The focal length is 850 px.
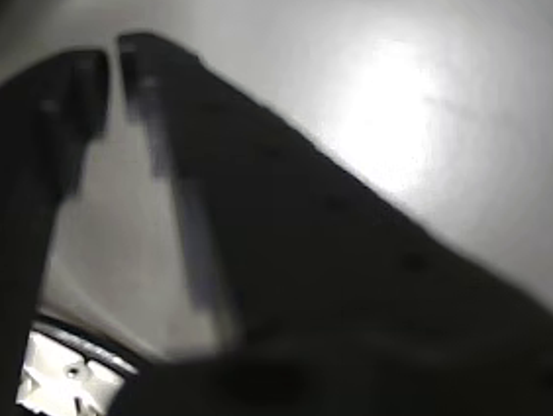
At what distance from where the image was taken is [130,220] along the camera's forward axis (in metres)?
0.202

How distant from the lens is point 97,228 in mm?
211

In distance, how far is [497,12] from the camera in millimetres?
128

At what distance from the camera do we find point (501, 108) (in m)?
0.138

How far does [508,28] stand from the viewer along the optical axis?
0.129 meters

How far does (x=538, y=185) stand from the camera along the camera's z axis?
0.143m

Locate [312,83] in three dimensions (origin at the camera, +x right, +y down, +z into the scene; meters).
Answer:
(0.007, -0.023, 0.154)

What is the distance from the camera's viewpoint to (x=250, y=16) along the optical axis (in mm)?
152

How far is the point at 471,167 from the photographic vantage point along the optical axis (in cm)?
14.8

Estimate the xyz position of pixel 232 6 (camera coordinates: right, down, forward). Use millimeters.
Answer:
(-8, -37, 153)

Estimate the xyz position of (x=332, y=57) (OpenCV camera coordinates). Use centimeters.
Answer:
(1.0, -2.6, 14.9)

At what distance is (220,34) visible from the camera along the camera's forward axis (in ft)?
0.519
